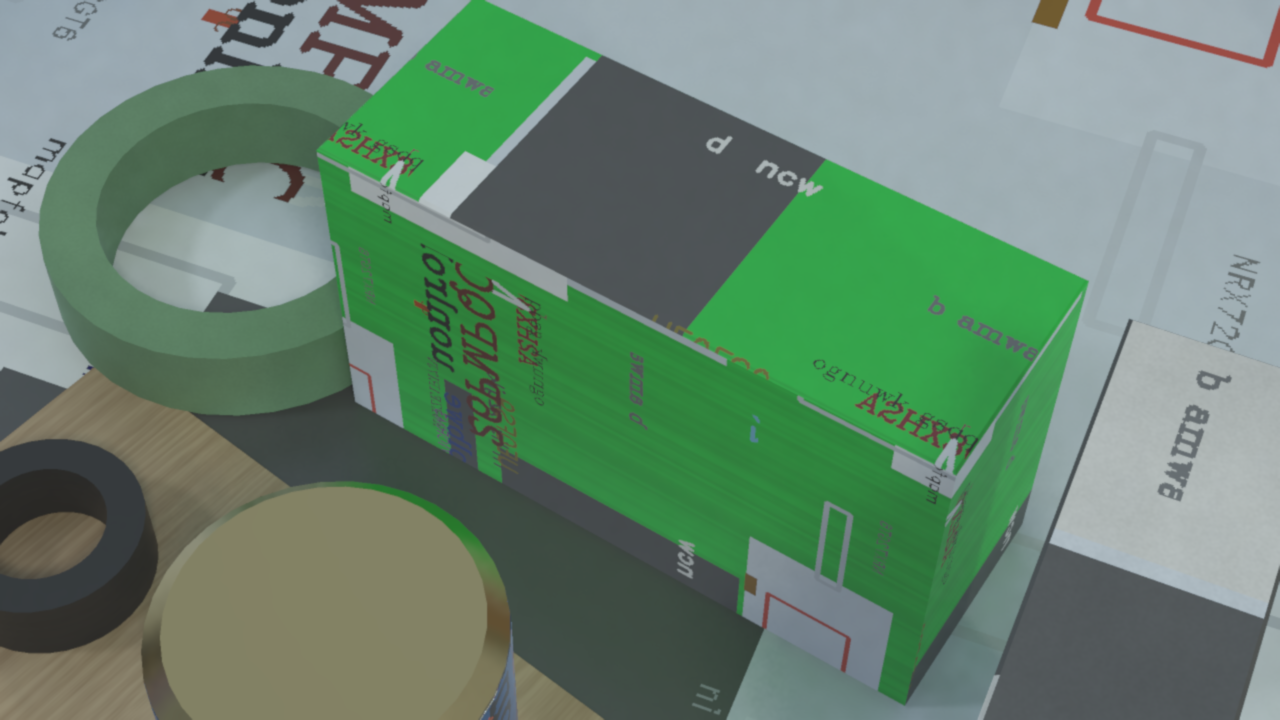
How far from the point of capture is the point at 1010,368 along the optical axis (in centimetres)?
44.9

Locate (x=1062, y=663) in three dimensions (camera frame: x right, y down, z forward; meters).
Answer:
(0.065, 0.046, 0.325)

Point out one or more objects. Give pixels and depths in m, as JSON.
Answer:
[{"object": "box", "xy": [696, 338], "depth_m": 0.453}]

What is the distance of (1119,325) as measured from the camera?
0.58 meters

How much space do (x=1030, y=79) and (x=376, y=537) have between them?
12.72 inches

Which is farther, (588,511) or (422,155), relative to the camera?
(588,511)

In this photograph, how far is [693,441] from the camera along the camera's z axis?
48.1 centimetres

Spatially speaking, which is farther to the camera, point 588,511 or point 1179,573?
point 588,511

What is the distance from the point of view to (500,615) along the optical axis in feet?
1.26

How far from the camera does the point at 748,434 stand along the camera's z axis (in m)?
0.47

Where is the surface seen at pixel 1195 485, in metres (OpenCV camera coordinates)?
(0.090, 0.020, 0.346)

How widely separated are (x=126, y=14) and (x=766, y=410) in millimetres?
296

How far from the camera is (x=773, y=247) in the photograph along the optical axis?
47.0 centimetres

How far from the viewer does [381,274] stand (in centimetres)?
50.9

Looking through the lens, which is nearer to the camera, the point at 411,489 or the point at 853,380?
the point at 853,380

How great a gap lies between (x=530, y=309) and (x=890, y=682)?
124 mm

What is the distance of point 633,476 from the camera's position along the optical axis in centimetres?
50.7

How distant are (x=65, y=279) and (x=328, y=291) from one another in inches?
2.71
